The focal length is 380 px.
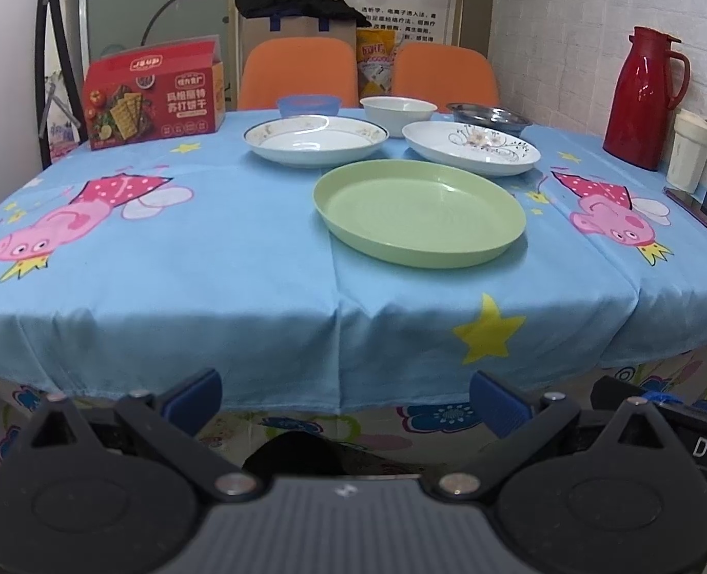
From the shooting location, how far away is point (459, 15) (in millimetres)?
1273

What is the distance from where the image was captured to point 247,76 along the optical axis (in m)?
0.99

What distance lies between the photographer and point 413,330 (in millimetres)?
231

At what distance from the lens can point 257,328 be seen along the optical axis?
8.70 inches

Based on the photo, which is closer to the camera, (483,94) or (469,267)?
(469,267)

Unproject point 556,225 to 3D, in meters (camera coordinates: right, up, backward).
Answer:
(0.196, 0.058, -0.329)

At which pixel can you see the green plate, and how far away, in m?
(419, 213), 0.326 m

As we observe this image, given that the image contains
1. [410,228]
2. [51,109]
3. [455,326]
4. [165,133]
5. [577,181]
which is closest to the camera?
[455,326]

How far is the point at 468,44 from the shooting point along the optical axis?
4.467 feet

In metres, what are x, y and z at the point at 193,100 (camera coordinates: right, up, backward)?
(-0.247, 0.286, -0.501)

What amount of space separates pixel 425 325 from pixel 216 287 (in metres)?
0.13

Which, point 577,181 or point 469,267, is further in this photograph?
point 577,181

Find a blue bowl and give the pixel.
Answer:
(309, 105)

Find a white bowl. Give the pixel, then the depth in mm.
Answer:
[398,113], 485 mm

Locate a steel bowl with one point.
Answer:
(490,115)

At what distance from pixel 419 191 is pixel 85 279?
0.31 m

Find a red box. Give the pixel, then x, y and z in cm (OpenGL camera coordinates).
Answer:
[154,92], at (-30.8, 29.9, -47.7)

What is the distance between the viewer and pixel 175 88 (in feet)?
1.58

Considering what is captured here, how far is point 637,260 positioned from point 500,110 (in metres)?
0.41

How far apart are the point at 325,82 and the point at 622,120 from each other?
799 mm

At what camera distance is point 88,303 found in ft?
0.70

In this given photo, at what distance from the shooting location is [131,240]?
0.903 feet
